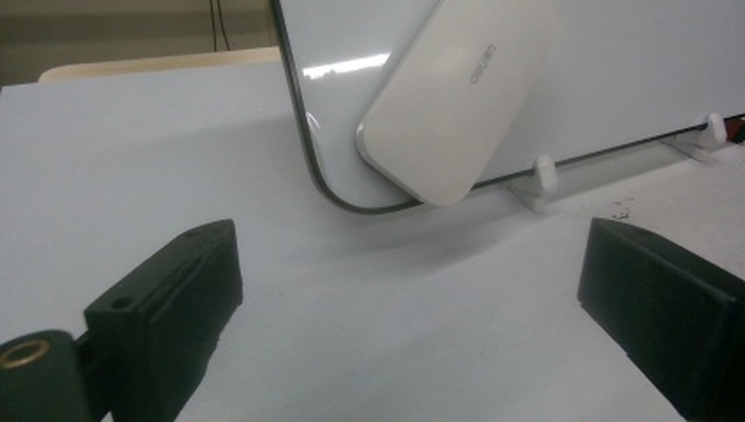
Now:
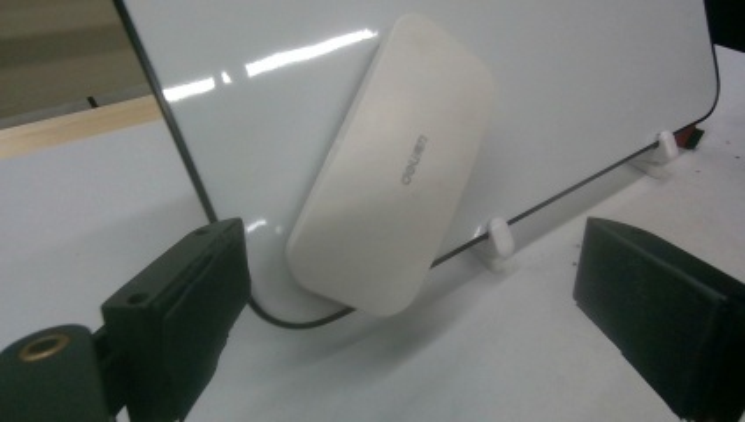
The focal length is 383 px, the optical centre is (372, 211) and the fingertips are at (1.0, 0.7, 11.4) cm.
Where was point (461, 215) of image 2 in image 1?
[511, 146]
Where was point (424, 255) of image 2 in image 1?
[479, 154]
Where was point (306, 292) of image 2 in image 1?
[369, 173]
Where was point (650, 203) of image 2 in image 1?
[695, 182]
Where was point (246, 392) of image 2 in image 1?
[297, 269]
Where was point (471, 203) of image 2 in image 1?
[522, 136]
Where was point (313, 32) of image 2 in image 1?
out of view
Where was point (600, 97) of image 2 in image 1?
[653, 66]
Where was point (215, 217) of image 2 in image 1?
[302, 106]
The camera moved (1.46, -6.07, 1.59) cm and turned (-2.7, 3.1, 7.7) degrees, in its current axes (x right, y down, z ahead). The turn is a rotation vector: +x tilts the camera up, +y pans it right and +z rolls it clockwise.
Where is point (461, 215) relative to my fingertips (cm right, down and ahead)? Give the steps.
Same point in image 1: (511, 146)
Lens distortion: small
Corrected for the turn = (511, 146) rotated by (2.7, -3.1, -7.7) degrees = (478, 112)
Shift in y = 112 - 215 = -103 px
Pixels from centre = 112 - 211 = -99 px
Depth = (focal length * move down - pixels from centre * move ahead) / shift = (383 * (-6.07) - (-99) * 1.59) / (-103) = (-2324.81 - (-157.41)) / (-103) = -2167.4 / (-103) = 21.0 cm
Right of the camera = (x - centre x) * depth / focal length = (461 - 372) * 21.0 / 383 = 4.9 cm
Down from the camera = (y - centre y) * depth / focal length = (215 - 211) * 21.0 / 383 = 0.2 cm
From the fingertips = (right, down, depth) - fingertips = (4.9, 0.2, 21.0) - (1.0, 0.7, 11.4) = (3.9, -0.5, 9.6) cm
Between the fingers? no
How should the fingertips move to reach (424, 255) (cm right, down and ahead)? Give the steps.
Same point in image 1: (479, 154)
Lens distortion: small
Corrected for the turn = (479, 154) rotated by (2.7, -3.1, -7.7) degrees = (448, 124)
Shift in y = 124 - 255 = -131 px
Pixels from centre = 124 - 211 = -87 px
Depth = (focal length * move down - pixels from centre * move ahead) / shift = (383 * (-6.07) - (-87) * 1.59) / (-131) = (-2324.81 - (-138.33)) / (-131) = -2186.48 / (-131) = 16.7 cm
Right of the camera = (x - centre x) * depth / focal length = (424 - 372) * 16.7 / 383 = 2.3 cm
Down from the camera = (y - centre y) * depth / focal length = (255 - 211) * 16.7 / 383 = 1.9 cm
From the fingertips = (right, down, depth) - fingertips = (2.3, 1.9, 16.7) - (1.0, 0.7, 11.4) = (1.3, 1.2, 5.3) cm
Between the fingers? no
